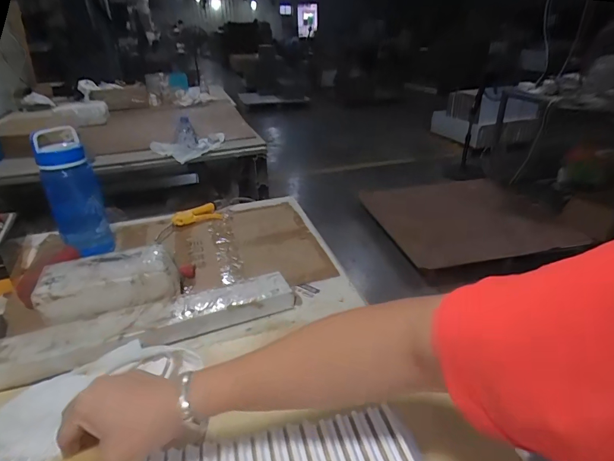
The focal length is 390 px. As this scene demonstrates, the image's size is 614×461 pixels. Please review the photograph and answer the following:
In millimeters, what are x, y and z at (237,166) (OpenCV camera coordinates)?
(-297, -272, 1678)

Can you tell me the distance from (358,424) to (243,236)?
60.8 centimetres

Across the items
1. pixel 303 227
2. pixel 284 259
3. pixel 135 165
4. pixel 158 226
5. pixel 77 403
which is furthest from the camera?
pixel 135 165

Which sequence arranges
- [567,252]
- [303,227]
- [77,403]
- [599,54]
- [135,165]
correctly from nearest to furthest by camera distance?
1. [77,403]
2. [303,227]
3. [135,165]
4. [567,252]
5. [599,54]

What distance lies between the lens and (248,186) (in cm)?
176.1

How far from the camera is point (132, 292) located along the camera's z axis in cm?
67.0

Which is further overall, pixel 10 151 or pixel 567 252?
pixel 567 252

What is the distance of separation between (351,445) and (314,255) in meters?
0.474

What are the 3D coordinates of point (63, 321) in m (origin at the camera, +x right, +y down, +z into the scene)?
(-0.393, 0.146, 0.638)

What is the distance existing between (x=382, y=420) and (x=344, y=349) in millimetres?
137

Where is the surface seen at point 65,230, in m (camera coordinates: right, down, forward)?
(-0.545, -0.001, 0.893)

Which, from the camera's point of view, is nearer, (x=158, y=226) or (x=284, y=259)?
(x=284, y=259)

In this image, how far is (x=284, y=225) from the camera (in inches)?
39.34

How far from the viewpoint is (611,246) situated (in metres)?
0.215

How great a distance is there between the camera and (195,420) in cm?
33.8

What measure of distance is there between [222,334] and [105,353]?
17.7 cm

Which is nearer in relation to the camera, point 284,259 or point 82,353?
point 82,353

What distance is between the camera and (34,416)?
490 mm

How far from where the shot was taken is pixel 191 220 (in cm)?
104.3

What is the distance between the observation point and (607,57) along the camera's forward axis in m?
2.247

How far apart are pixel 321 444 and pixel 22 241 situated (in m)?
0.932

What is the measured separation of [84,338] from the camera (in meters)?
0.598
